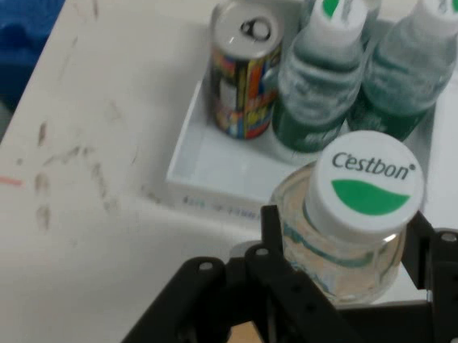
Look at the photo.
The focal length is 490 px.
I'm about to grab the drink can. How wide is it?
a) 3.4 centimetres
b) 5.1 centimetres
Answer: b
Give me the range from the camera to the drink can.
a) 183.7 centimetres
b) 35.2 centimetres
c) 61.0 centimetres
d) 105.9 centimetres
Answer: b
